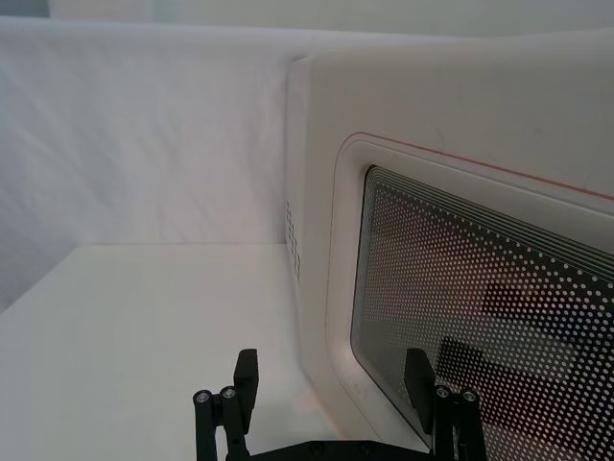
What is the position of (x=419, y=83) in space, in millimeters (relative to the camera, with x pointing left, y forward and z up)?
(-43, 148, 58)

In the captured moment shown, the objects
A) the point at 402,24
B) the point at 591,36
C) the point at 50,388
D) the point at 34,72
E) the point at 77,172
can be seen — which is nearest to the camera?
the point at 591,36

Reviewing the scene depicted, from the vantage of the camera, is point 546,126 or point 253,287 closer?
point 546,126

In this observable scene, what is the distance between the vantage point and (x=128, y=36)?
1.478 feet

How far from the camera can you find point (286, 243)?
566mm

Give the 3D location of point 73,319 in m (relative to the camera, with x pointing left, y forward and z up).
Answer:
(0.243, 0.387, -0.091)

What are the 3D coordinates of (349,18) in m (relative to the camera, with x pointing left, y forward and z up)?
(-0.059, 0.572, 0.321)

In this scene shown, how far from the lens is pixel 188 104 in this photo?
48.9cm

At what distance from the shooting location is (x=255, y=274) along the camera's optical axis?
49.5 centimetres

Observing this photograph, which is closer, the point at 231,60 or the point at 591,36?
the point at 591,36

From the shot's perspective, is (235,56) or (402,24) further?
(402,24)

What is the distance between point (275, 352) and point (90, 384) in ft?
0.518

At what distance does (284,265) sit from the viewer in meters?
0.518

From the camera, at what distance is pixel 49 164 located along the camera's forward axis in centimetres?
49.8

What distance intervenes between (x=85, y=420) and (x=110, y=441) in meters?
0.030

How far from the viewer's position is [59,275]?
1.521ft

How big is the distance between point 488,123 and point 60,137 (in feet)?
1.751

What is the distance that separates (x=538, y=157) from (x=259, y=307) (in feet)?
1.173

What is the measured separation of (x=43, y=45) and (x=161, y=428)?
449 mm

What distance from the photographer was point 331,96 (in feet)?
0.681

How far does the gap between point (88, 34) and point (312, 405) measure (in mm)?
478

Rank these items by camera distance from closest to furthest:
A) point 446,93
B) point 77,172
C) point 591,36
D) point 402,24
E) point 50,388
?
point 591,36 < point 446,93 < point 50,388 < point 77,172 < point 402,24

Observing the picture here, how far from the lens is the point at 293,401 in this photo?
1.003ft
